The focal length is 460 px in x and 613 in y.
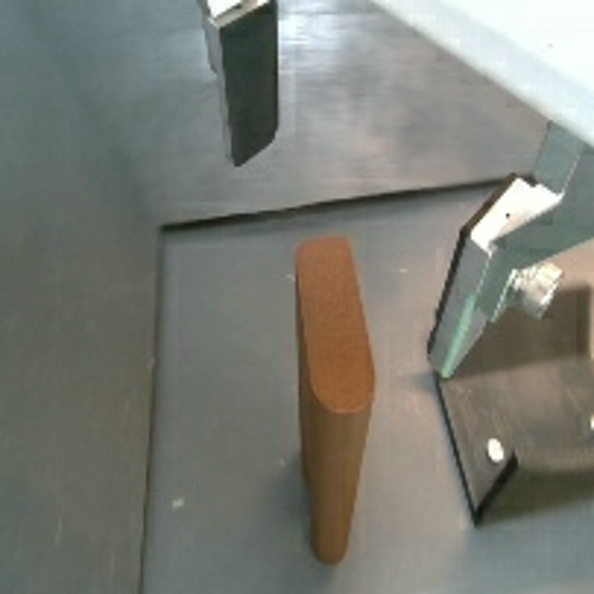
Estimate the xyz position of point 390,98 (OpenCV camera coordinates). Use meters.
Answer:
(0.083, -0.132, 0.407)

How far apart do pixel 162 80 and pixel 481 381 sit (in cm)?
31.4

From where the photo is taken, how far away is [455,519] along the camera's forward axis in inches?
11.27

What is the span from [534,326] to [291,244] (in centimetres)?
19.9

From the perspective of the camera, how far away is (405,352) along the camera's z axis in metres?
0.346

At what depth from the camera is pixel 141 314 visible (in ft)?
1.138

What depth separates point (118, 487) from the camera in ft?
0.915

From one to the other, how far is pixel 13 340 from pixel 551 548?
0.337 meters

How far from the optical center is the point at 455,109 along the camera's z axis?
0.412 meters

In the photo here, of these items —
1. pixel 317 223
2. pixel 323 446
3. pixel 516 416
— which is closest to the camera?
pixel 323 446

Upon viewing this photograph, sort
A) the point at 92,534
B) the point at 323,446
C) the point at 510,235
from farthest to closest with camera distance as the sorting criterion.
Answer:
the point at 92,534, the point at 323,446, the point at 510,235

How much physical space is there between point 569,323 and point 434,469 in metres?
0.132

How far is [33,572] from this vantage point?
226mm

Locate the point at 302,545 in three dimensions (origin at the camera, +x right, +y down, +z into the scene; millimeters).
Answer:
(4, 116, 281)

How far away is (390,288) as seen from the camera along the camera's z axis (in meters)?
0.376

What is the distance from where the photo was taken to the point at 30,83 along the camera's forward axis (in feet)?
1.141

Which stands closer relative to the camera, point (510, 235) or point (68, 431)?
point (510, 235)

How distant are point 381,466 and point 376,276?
0.126 metres

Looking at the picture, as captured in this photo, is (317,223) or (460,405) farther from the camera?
(317,223)

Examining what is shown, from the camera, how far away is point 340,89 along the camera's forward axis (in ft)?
1.324

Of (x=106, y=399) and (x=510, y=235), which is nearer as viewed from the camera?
(x=510, y=235)

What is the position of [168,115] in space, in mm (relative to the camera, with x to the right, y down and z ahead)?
(-109, -115, 395)

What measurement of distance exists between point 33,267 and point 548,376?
1.166 feet
